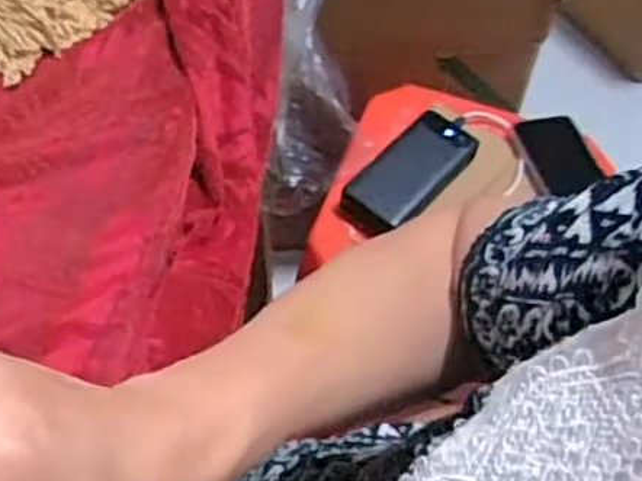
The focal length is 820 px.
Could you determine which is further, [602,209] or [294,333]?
[294,333]

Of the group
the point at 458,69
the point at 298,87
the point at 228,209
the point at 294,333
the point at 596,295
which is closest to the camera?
the point at 596,295

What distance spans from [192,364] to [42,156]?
0.205 meters

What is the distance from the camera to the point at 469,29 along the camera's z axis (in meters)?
1.045

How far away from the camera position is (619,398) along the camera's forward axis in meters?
0.259

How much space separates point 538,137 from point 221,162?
55.3cm

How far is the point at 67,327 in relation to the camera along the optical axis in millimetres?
402

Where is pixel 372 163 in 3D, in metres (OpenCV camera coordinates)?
(0.055, -0.082, 0.878)

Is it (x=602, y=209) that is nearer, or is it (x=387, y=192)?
(x=602, y=209)

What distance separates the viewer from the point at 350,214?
860 millimetres

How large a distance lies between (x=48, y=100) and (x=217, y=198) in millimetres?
114

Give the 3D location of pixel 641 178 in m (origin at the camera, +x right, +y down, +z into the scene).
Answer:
(0.124, -0.024, 0.319)

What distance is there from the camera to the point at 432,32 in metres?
1.042

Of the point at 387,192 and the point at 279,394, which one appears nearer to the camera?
the point at 279,394

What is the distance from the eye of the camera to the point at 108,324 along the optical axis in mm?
405

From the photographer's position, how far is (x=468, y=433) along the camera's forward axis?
31.1 cm

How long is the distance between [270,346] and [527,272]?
10.9cm

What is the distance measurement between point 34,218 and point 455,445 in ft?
0.839

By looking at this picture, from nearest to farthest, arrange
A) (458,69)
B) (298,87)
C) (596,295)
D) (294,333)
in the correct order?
(596,295) < (294,333) < (298,87) < (458,69)

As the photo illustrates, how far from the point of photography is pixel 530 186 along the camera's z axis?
0.899 m

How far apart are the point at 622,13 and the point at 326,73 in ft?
2.913

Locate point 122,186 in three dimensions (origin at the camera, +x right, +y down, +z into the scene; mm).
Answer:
(-109, -30, 455)

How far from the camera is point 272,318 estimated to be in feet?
1.178
